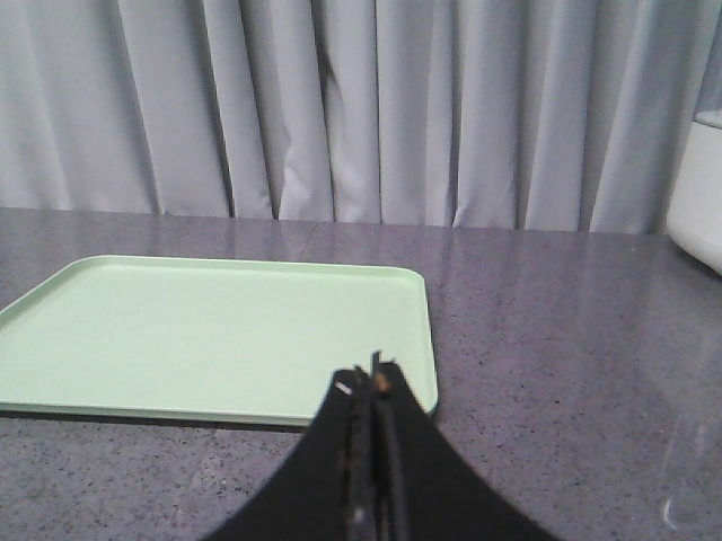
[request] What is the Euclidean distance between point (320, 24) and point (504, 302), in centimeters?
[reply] approximately 43.5 cm
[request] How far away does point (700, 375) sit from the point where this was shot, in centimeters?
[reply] approximately 44.0 cm
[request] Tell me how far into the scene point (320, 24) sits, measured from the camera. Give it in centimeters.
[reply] approximately 72.9 cm
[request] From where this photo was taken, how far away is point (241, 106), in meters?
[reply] approximately 0.768 m
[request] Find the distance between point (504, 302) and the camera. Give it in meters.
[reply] approximately 0.562 m
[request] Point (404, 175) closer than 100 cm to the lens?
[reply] yes
